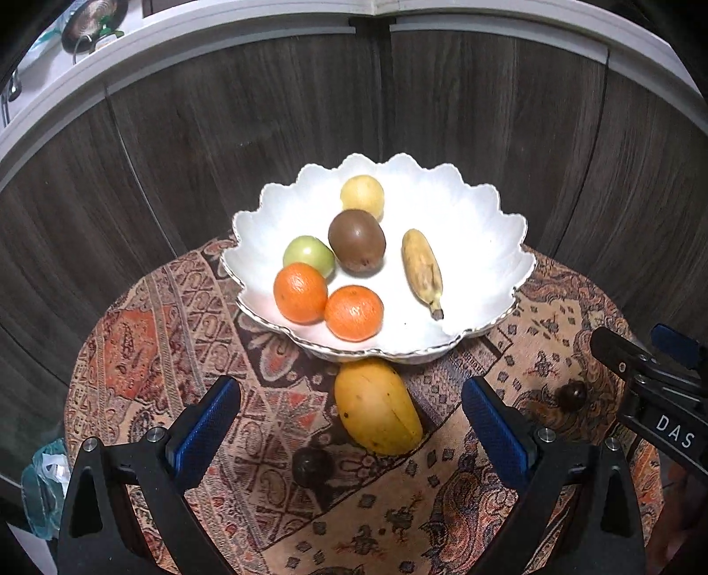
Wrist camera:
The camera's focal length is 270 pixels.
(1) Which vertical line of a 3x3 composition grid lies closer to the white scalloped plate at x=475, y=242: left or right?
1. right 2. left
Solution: 1
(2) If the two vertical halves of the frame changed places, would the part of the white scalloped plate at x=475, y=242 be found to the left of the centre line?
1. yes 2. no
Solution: 1
